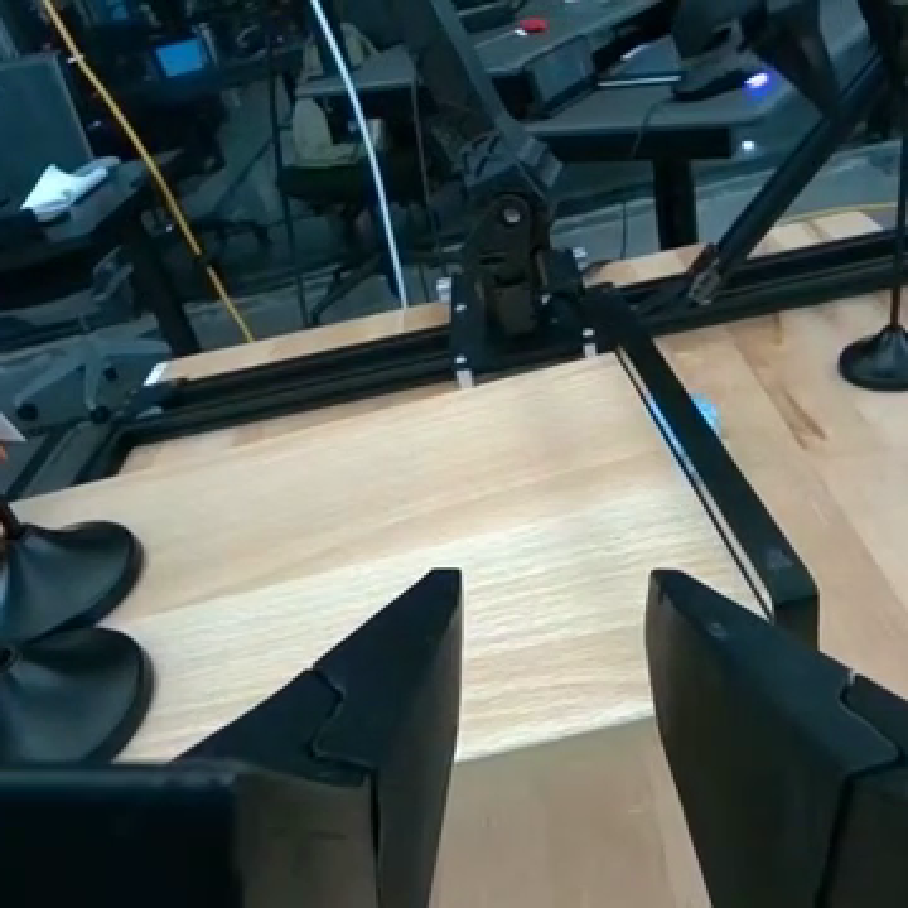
Prompt: how should u move the fingers to reach the black candle stick holder located at x=51, y=707 (side, height, depth)
(Unit: millimetres) Return JSON. Use signs: + is right and up and forward.
Response: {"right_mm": -136, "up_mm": -94, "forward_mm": 104}

